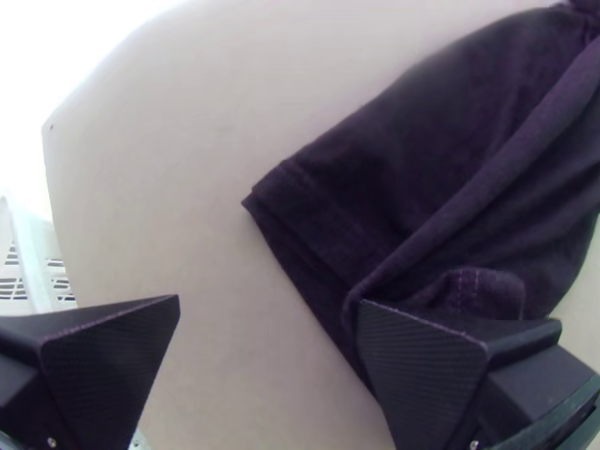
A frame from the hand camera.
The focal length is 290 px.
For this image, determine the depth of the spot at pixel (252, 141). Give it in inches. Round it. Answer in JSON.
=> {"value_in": 7}
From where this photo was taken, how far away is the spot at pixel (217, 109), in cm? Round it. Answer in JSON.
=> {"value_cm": 18}
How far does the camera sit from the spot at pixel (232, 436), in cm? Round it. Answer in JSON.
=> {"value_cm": 15}
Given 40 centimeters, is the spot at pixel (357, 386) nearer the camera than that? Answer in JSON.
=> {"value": true}
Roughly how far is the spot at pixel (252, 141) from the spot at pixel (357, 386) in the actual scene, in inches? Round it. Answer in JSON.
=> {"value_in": 6}
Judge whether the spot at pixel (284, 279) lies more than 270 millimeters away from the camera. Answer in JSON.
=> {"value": false}
